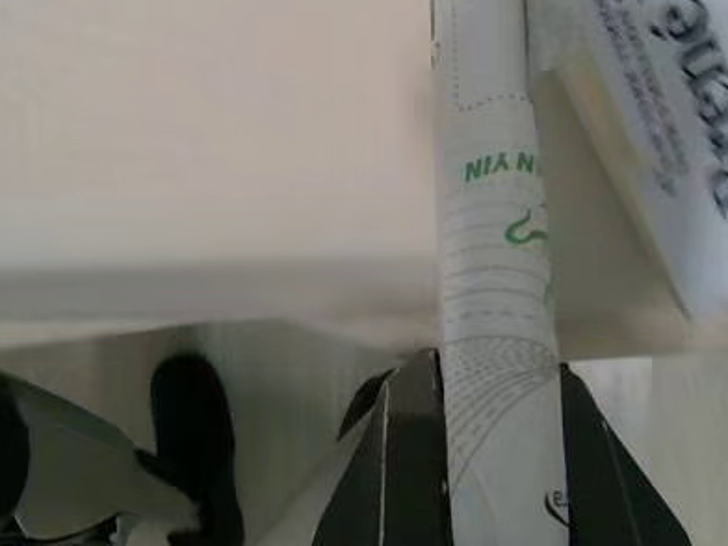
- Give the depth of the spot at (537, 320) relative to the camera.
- Estimated at 0.079 metres.
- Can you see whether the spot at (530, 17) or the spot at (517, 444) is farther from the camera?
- The spot at (530, 17) lies farther out.
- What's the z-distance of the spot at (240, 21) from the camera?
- I'd say 0.246 metres.
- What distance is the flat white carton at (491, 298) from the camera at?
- The camera is 0.079 metres from the flat white carton at (491, 298).
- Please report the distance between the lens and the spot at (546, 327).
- Close to 0.079 metres.
